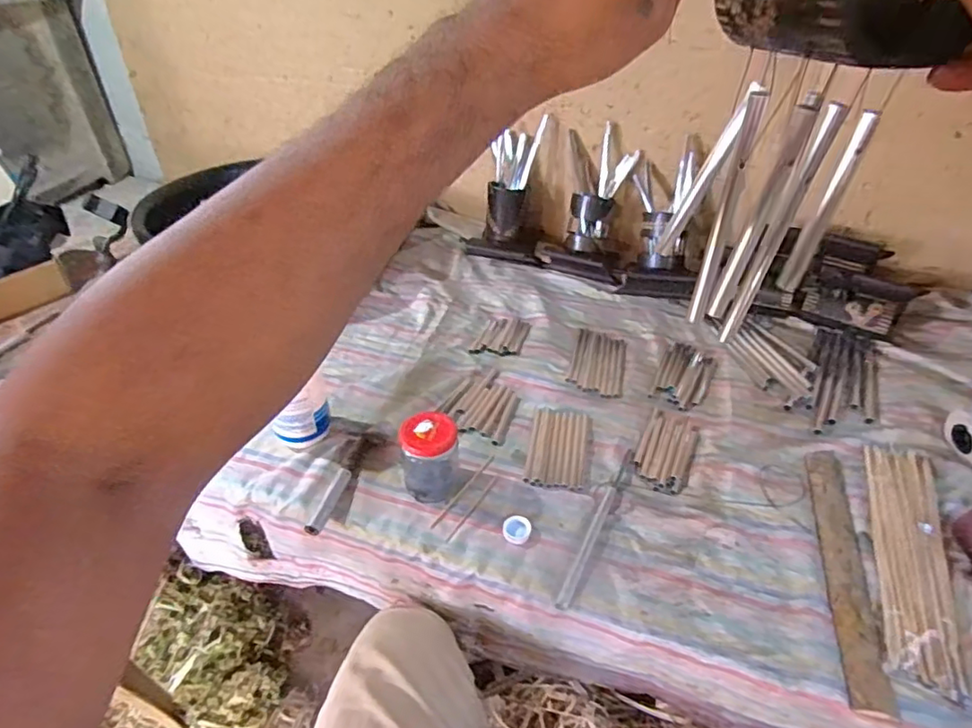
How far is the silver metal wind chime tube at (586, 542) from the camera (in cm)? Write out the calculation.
Edges: (614, 486), (559, 610)
Physical size ≈ 15.0 cm
Size in pixels = √((614 - 559)² + (610 - 486)²) = 136 px
Focal length ≈ 590 px
Distance from the camera = focal length · physical size / size in pixels = 590 · 15.0 / 136 = 65.1 cm
